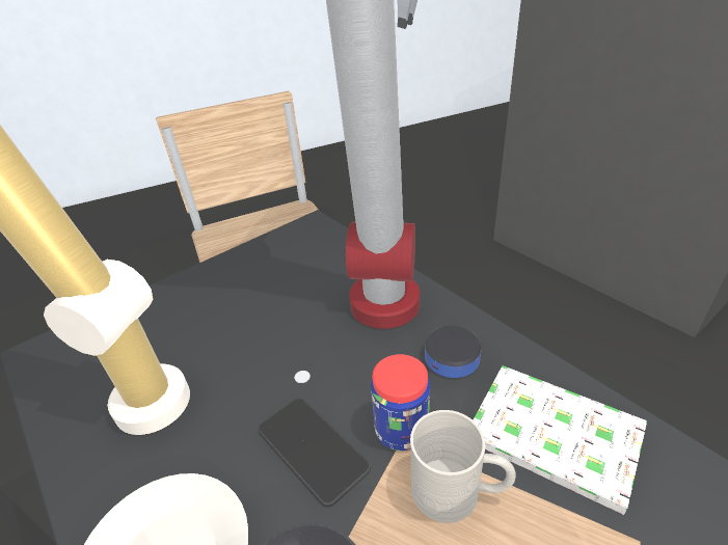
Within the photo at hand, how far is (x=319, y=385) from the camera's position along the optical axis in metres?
0.732

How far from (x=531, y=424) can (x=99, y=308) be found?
556mm

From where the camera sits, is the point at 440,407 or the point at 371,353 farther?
the point at 371,353

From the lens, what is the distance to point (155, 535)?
56.6 cm

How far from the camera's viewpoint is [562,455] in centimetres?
59.8

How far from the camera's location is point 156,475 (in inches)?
24.85

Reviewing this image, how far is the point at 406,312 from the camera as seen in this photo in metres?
0.808

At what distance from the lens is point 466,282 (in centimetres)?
206.8

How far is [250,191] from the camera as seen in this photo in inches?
66.13

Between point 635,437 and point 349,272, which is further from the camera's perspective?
point 349,272

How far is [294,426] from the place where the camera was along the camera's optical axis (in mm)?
668

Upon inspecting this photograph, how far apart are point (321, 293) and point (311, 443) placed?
0.325m

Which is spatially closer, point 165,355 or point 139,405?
point 139,405

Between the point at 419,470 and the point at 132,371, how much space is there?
393 millimetres

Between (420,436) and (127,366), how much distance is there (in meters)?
0.387

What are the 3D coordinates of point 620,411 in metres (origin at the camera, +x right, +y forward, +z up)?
(0.341, 0.641, -0.185)

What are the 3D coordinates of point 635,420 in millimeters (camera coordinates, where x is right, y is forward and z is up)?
(354, 629, -193)
